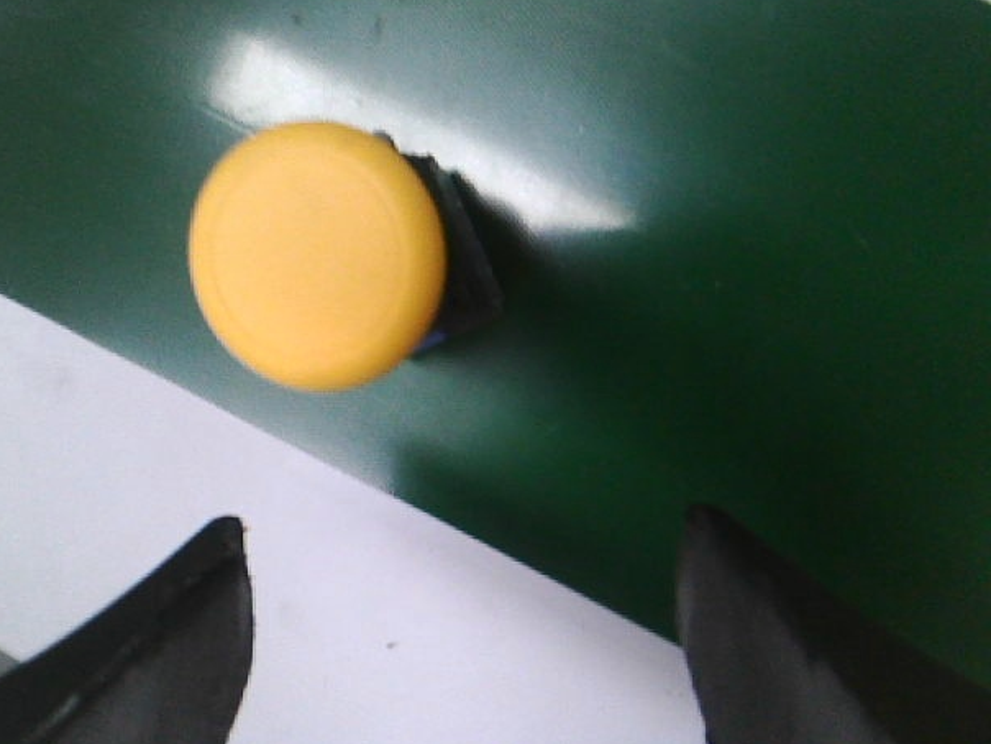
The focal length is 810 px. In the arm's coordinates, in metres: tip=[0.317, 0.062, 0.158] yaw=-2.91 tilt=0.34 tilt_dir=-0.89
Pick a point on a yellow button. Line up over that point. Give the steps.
Yellow button: pixel (319, 265)
Going straight down, the gripper lands at: (525, 473)
Gap right in the picture ≈ -0.023 m
Gap up in the picture ≈ 0.046 m
Picture right, in the arm's axes = (cos(yaw), sin(yaw)) = (cos(-2.91), sin(-2.91)) = (-0.973, -0.230)
Picture up, in the arm's axes = (-sin(yaw), cos(yaw)) = (0.230, -0.973)
Move = gap right × picture right + gap up × picture up = -0.023 × (-0.973, -0.230) + 0.046 × (0.230, -0.973) = (0.033, -0.039) m
Goal = tip + move = (0.317, 0.062) + (0.033, -0.039) = (0.350, 0.023) m
Length of the move = √(0.033² + (-0.039)²) = 0.051 m
Lined up before the move (within 0.02 m)? 0.051 ≥ 0.02, so no
